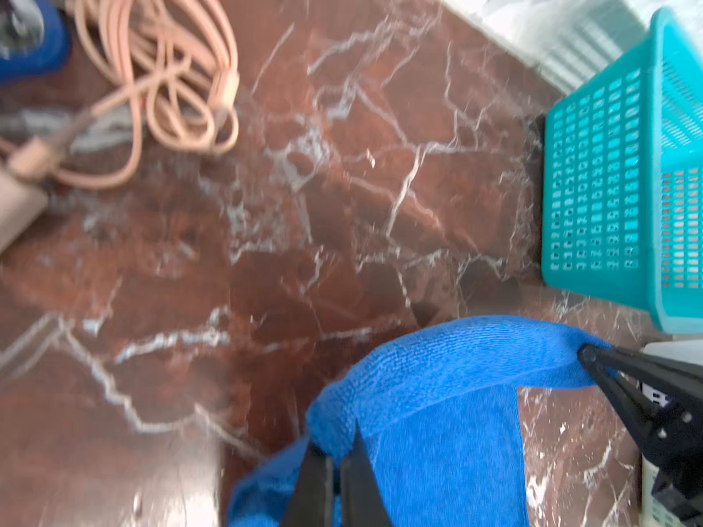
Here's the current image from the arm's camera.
Input: Which sits closer to the camera, the spot at <244, 350> or the spot at <320, 426>, in this frame?
Output: the spot at <320, 426>
Input: Could you estimate how far the spot at <63, 23> is from the camera?
Output: 13.4 centimeters
Input: From the camera, how far is the spot at <576, 334>?
Output: 24.9 centimeters
Input: Quick one: how much further out is the spot at <542, 103> than the spot at <267, 149>?
Output: 17.2 centimeters
Input: Distance of the spot at <55, 380> from the lens?
Output: 13.5 centimeters
Input: Please compute the straight-line distance between the spot at <576, 334> and the spot at <63, 23>.
Output: 37.6 centimeters
Input: The spot at <55, 380> to the spot at <320, 426>, how far?
Output: 14.1 centimeters
